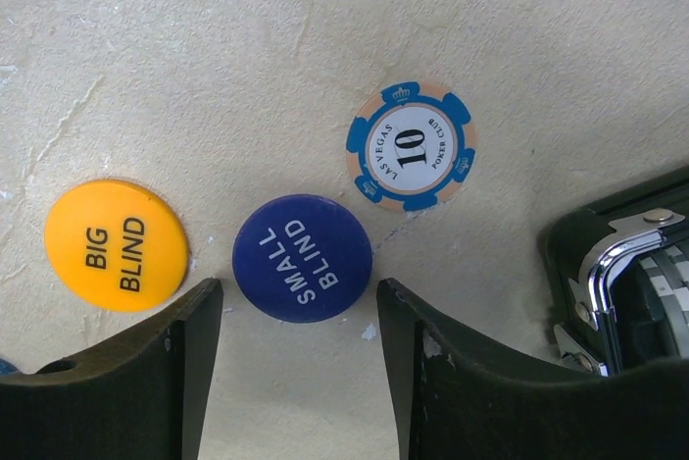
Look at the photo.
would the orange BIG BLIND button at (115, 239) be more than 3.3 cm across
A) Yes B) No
A

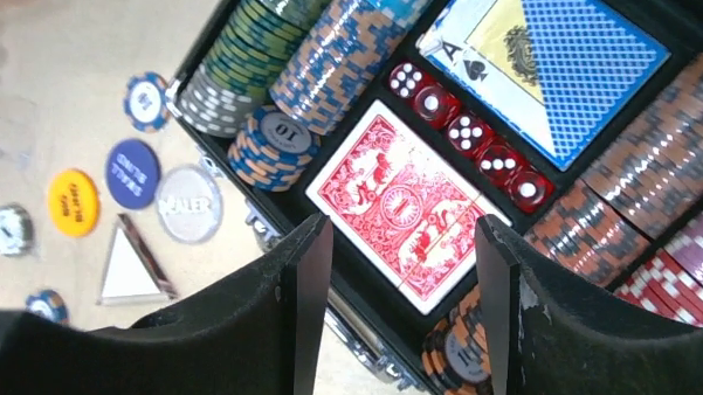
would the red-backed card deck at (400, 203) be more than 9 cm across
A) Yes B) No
B

